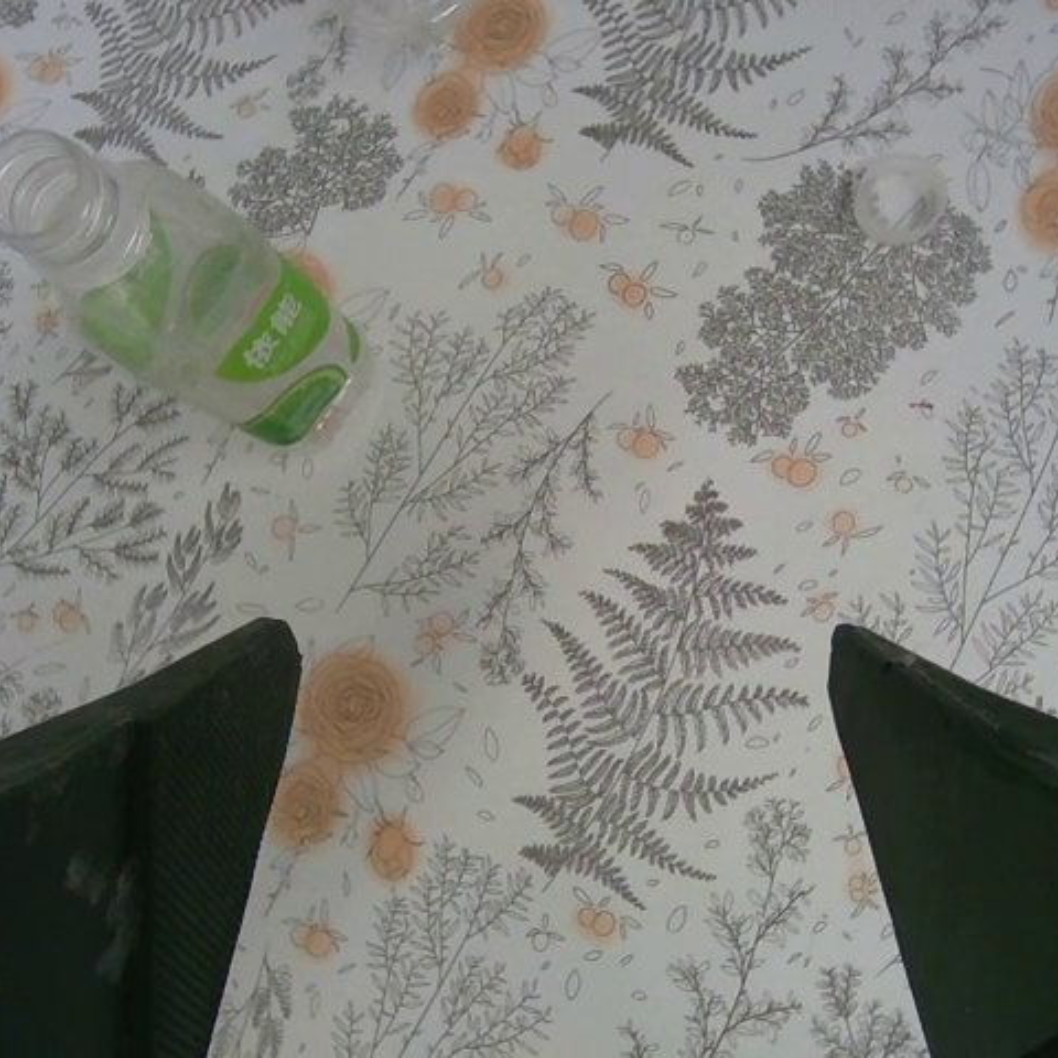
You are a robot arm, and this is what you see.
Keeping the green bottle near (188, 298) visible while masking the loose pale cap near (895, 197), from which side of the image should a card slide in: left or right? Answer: right
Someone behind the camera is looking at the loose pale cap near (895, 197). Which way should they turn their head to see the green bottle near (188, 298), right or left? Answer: left
